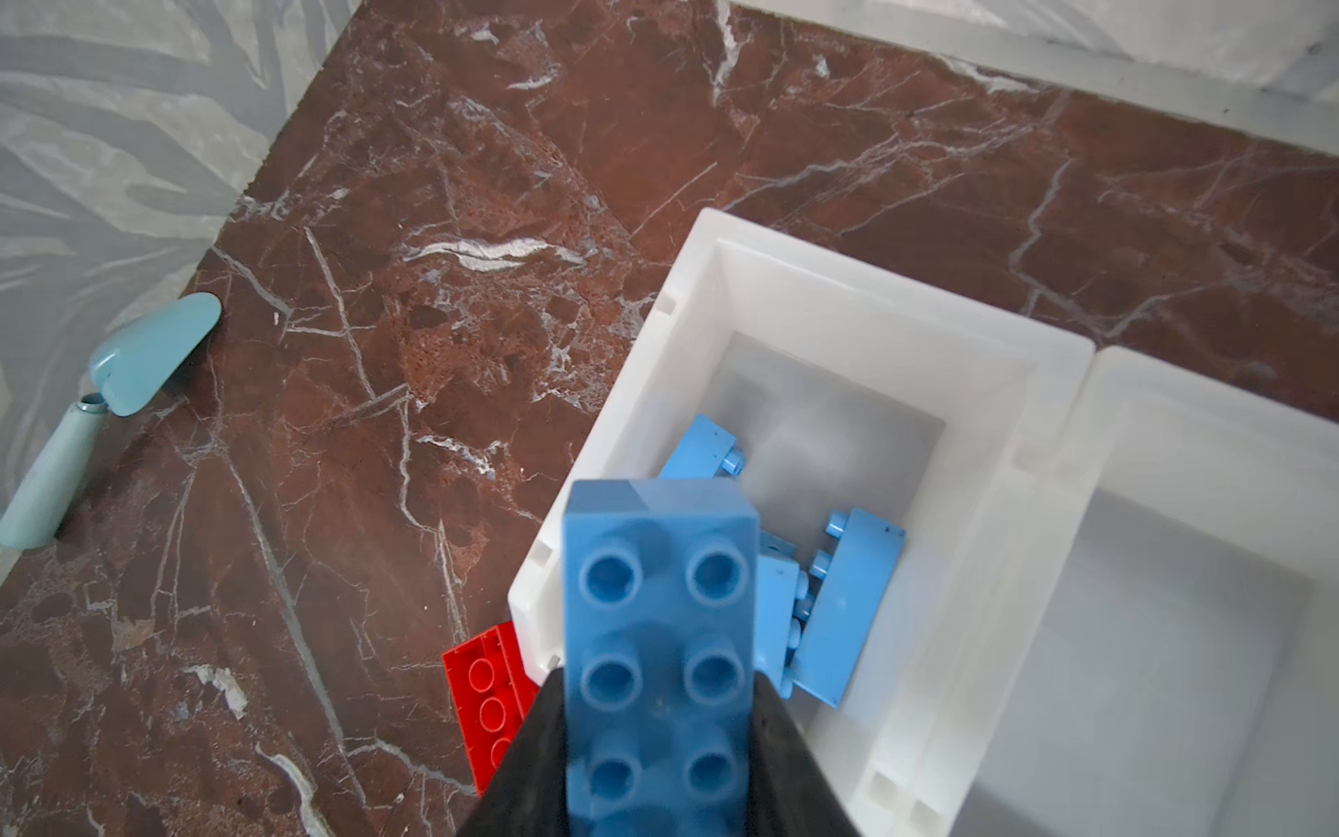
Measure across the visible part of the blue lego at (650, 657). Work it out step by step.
True size ~ 3.0 cm
Endpoints: (565, 657), (753, 657)
Size in the image = 753 - 565 = 188 px
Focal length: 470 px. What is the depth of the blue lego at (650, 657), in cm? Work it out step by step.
Depth = focal length * true size / size in the image = 470 * 3.0 / 188 = 7.5 cm
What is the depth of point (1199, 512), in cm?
16.0
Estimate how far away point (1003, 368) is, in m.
0.139
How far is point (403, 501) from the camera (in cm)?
26.6
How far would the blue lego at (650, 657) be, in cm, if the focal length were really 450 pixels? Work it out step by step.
Depth = focal length * true size / size in the image = 450 * 3.0 / 188 = 7.2 cm
